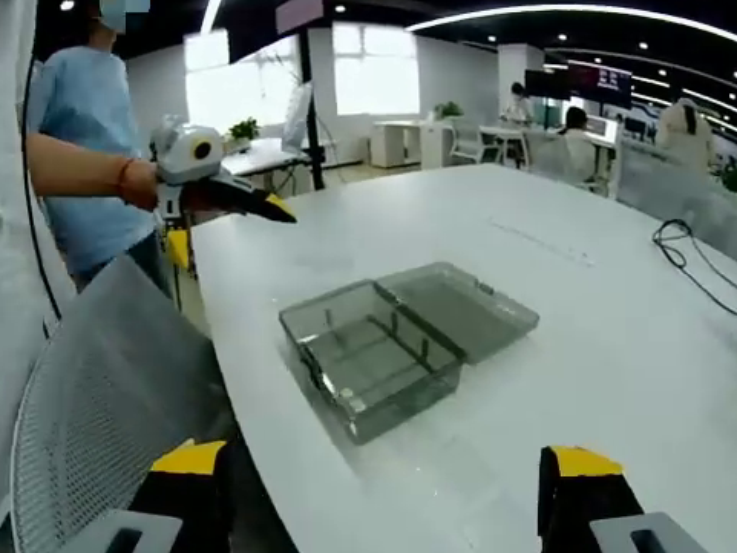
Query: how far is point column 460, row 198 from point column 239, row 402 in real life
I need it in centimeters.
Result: 72.3
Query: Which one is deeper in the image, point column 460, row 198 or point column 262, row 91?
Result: point column 262, row 91
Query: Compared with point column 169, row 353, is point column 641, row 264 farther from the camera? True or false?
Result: true
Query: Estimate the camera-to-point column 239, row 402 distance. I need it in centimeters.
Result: 28.2
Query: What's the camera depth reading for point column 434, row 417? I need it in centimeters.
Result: 25.6
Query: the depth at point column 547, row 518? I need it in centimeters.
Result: 6.8
